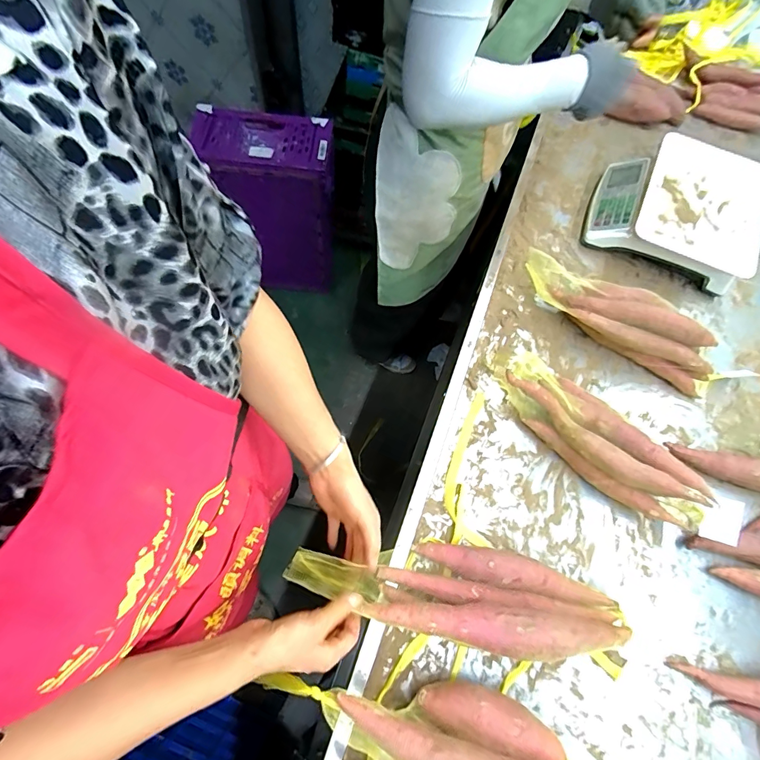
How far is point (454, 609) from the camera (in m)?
0.458
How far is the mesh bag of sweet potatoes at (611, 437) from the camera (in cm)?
60.4
